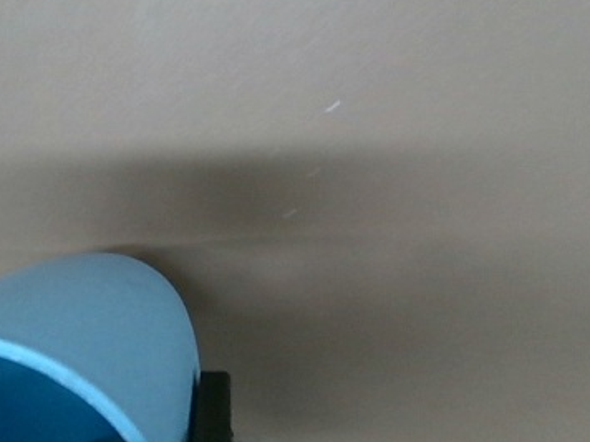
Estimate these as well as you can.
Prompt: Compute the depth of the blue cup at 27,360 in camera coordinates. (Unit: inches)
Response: about 4.1 in

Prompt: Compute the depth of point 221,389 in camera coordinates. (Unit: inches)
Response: about 6.1 in

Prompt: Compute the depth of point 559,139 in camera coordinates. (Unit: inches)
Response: about 8.2 in

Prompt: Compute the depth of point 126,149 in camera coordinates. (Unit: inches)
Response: about 7.6 in

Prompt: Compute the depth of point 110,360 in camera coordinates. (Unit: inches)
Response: about 4.6 in

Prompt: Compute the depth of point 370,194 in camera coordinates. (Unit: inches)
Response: about 8.1 in

